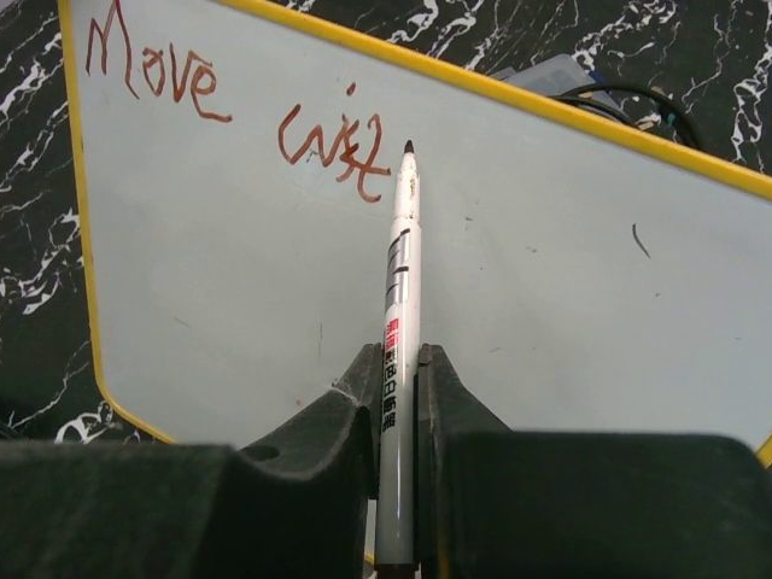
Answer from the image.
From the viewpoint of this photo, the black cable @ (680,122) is 17 in away.
